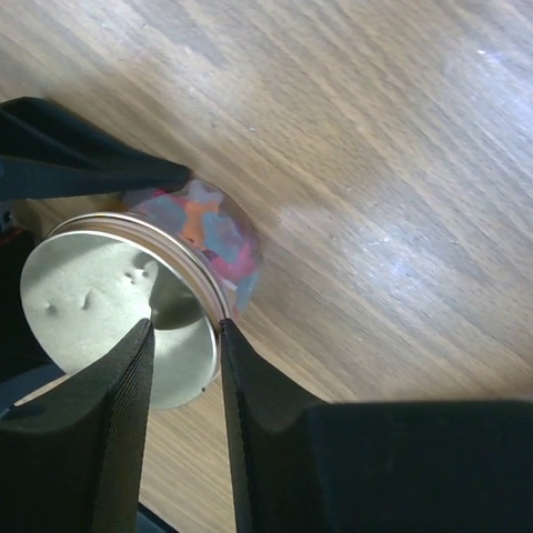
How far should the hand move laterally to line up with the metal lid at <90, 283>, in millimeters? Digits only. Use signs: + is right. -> -34
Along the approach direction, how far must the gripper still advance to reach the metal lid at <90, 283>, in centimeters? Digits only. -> 1.5
